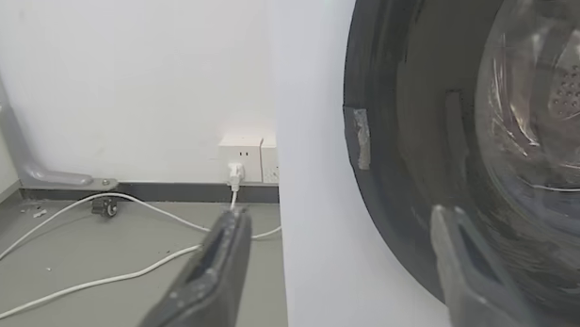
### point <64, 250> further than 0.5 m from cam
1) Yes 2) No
1

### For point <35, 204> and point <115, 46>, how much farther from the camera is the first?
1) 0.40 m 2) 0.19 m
2

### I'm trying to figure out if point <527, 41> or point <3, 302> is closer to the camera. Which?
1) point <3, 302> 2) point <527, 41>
2

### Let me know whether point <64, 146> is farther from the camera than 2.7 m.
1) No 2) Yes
1

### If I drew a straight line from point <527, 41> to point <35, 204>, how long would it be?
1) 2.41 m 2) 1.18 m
2

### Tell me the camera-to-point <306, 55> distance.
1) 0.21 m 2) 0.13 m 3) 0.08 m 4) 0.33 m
4

